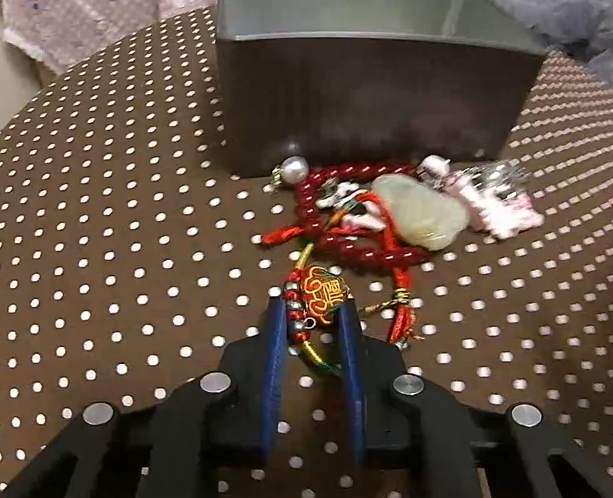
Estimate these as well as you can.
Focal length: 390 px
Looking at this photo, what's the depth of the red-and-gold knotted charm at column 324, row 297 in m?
0.128 m from the camera.
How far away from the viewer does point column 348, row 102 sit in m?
It's 0.140 m away.
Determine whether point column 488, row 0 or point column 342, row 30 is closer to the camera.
Point column 488, row 0, by the look of it.
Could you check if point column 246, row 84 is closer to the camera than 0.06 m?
No
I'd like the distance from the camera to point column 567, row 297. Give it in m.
It's roughly 0.141 m from the lens.
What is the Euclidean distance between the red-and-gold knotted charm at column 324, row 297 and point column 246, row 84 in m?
Estimated: 0.078 m.
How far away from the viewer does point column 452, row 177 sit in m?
Roughly 0.155 m.
